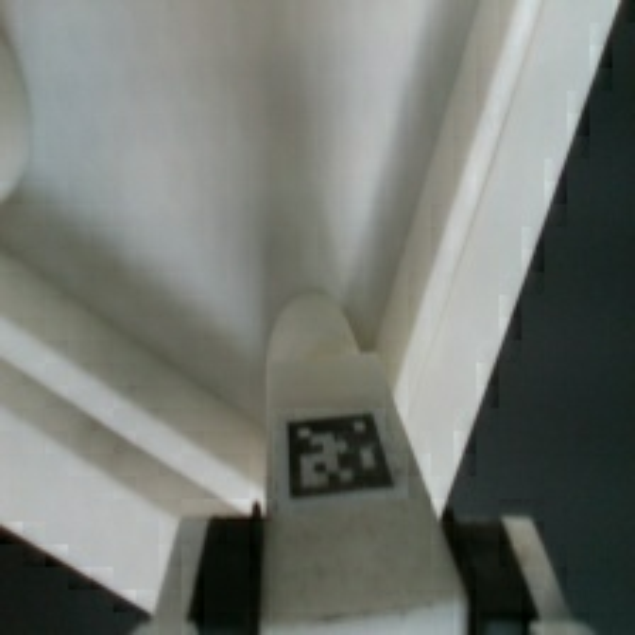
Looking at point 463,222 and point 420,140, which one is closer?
point 463,222

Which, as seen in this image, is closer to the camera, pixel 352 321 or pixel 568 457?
pixel 352 321

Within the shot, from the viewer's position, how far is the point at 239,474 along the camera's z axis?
139 mm

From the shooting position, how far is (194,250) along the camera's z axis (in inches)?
5.88

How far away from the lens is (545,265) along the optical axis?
0.170 m

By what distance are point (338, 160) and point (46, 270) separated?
0.317 ft

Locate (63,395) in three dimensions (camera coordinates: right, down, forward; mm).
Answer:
(-72, 13, 126)

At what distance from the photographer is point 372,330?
0.531 feet

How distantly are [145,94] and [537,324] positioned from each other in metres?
0.148

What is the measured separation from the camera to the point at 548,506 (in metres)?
0.189

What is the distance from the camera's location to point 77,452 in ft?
0.428

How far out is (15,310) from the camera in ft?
0.414

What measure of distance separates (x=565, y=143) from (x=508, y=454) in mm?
78

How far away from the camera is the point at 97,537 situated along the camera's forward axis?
13.5 cm

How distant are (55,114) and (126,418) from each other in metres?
0.057

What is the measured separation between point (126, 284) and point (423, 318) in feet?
0.317

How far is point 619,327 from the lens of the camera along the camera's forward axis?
7.05 inches

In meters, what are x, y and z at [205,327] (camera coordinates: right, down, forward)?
(-0.040, 0.003, 0.154)

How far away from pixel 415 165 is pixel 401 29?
26 mm

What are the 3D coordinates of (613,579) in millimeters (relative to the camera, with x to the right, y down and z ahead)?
(130, 67, 200)

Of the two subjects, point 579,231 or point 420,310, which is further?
point 579,231
